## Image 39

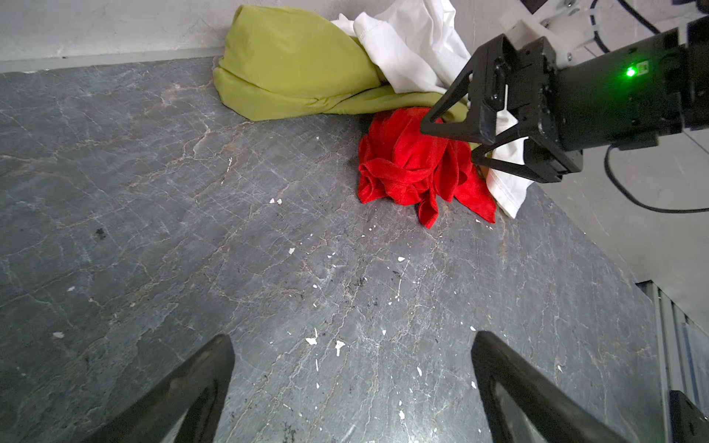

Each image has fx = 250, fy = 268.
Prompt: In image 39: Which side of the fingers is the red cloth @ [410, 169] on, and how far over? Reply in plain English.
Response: Close to 68 mm to the right.

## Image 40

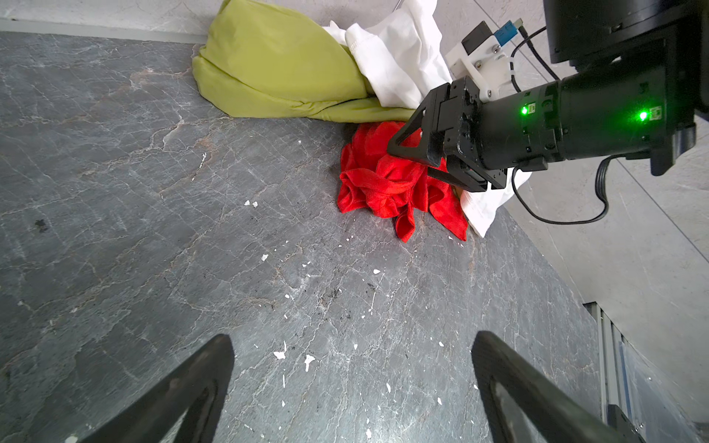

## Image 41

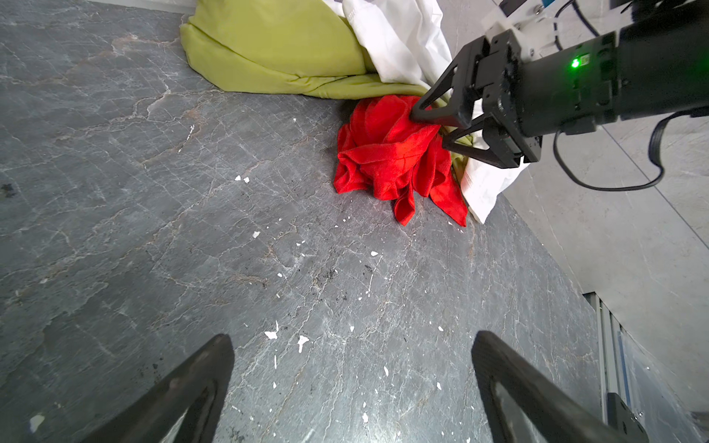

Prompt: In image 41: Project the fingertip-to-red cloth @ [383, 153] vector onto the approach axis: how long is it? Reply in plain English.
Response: That'd be 201 mm.

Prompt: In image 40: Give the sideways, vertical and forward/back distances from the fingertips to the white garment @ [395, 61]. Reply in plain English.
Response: 58 mm to the right, 109 mm up and 301 mm forward, relative to the hand.

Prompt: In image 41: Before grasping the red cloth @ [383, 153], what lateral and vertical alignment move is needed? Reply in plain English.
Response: Just 35 mm to the right and 23 mm up.

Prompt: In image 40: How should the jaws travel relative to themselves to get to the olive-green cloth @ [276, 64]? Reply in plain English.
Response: 75 mm to the left, 102 mm up and 231 mm forward in the gripper frame.

